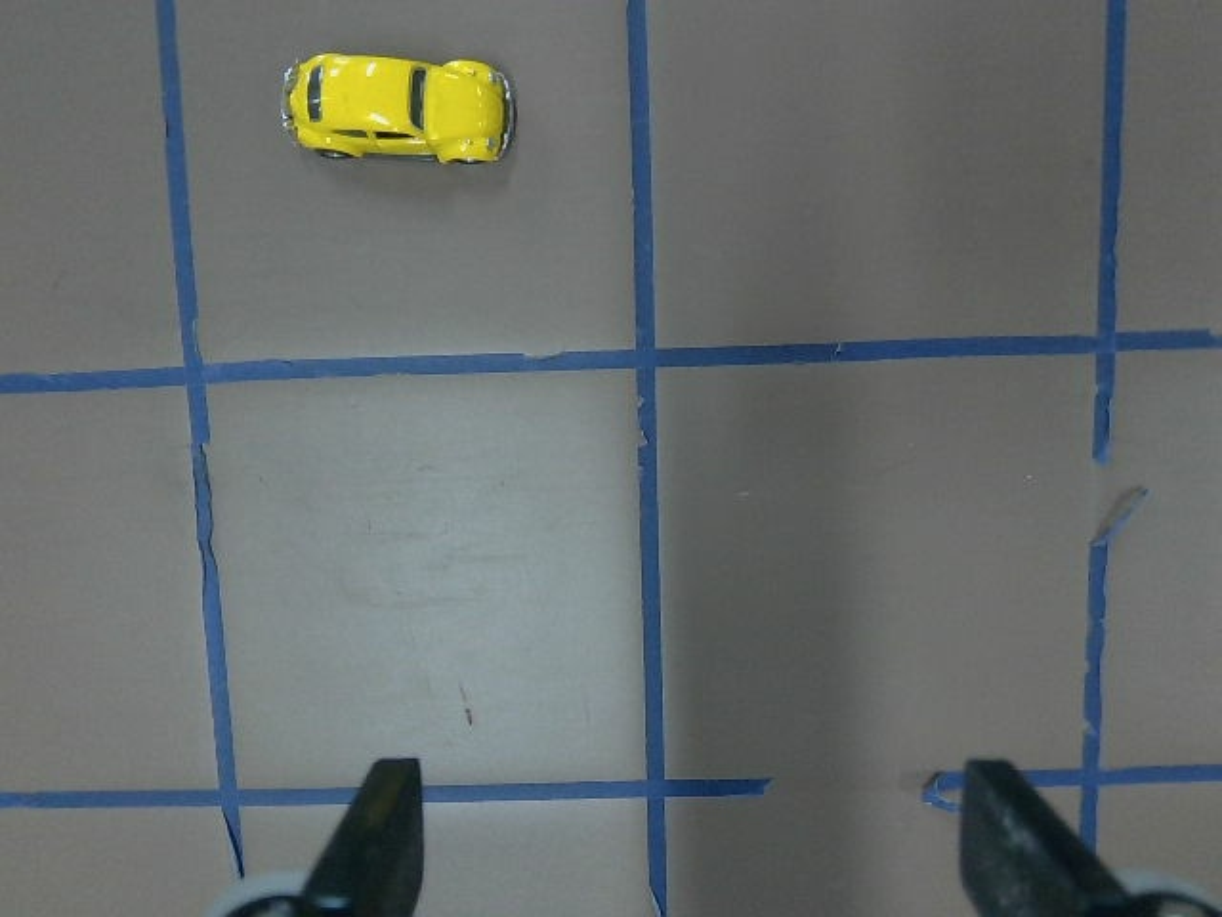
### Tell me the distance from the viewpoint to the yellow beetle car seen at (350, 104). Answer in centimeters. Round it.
43 cm

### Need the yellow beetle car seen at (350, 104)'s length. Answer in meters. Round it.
0.12 m

